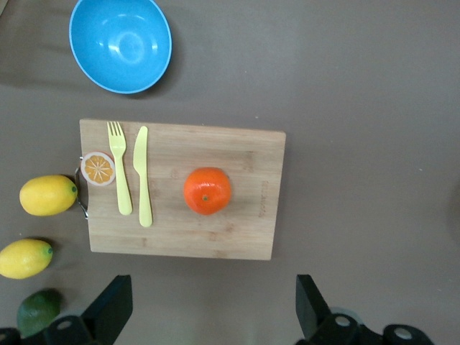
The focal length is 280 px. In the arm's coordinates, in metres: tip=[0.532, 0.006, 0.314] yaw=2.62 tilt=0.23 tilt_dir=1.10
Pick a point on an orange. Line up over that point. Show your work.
Orange: at (206, 186)
Where the gripper would land: (223, 155)
Offset right in the picture ≈ -0.024 m
Offset up in the picture ≈ -0.034 m
Picture right, in the arm's axes = (cos(yaw), sin(yaw)) = (cos(2.62), sin(2.62)) = (-0.867, 0.498)
Picture up, in the arm's axes = (-sin(yaw), cos(yaw)) = (-0.498, -0.867)
Move = offset right × picture right + offset up × picture up = -0.024 × (-0.867, 0.498) + (-0.034) × (-0.498, -0.867) = (0.038, 0.018) m
Target = tip + move = (0.532, 0.006) + (0.038, 0.018) = (0.570, 0.024) m
Length of the move = √(0.038² + 0.018²) = 0.042 m
Lined up before moving (within 0.02 m)? 0.042 ≥ 0.02, so no
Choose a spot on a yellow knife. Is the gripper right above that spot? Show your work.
Yellow knife: at (139, 162)
Where the gripper would land: (223, 155)
Offset right in the picture ≈ -0.136 m
Offset up in the picture ≈ -0.007 m
Picture right, in the arm's axes = (cos(yaw), sin(yaw)) = (cos(2.62), sin(2.62)) = (-0.867, 0.498)
Picture up, in the arm's axes = (-sin(yaw), cos(yaw)) = (-0.498, -0.867)
Move = offset right × picture right + offset up × picture up = -0.136 × (-0.867, 0.498) + (-0.007) × (-0.498, -0.867) = (0.121, -0.062) m
Target = tip + move = (0.532, 0.006) + (0.121, -0.062) = (0.653, -0.056) m
Length of the move = √(0.121² + (-0.062)²) = 0.136 m
Lined up (within 0.02 m)? 0.136 ≥ 0.02, so no
